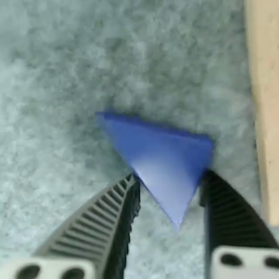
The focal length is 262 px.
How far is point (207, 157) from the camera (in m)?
0.102
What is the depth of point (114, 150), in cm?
10.3
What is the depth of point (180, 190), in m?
0.107
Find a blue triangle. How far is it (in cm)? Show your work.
Location: (158, 153)
Endpoints: (134, 171), (186, 130)
Size in pixels = √((186 - 134)² + (171 - 130)²) = 66 px
Physical size ≈ 2.6 cm
Depth = focal length × physical size / size in pixels = 262 × 2.6 / 66 = 10.3 cm
